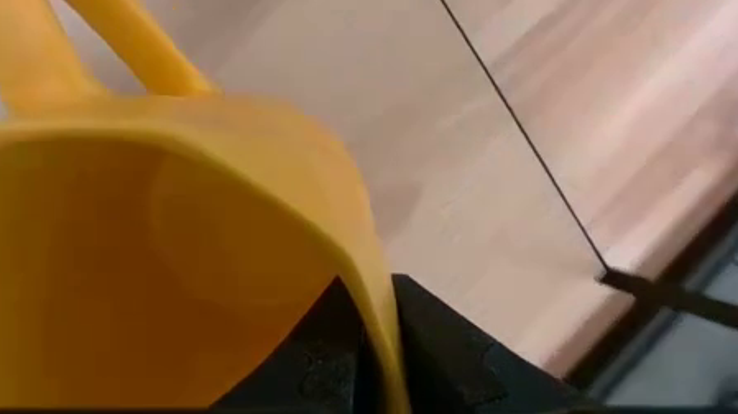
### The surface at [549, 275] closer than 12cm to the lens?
Nope

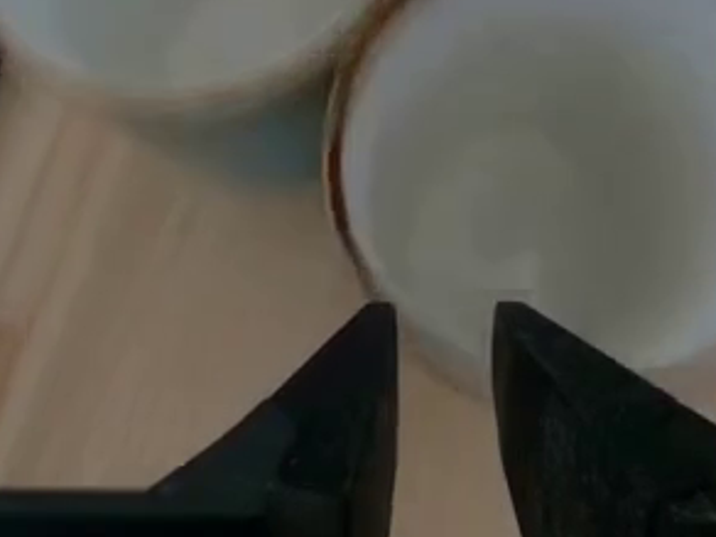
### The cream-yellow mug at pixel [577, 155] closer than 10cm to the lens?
Nope

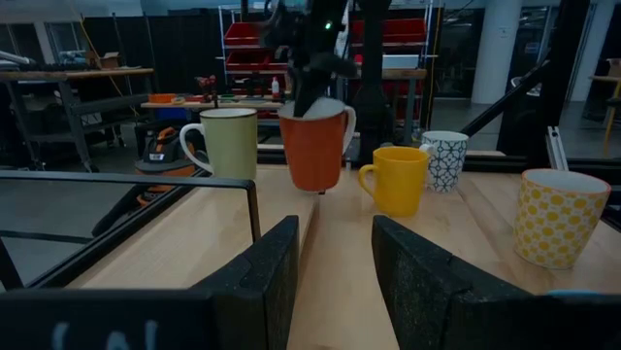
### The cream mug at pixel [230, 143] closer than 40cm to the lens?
Nope

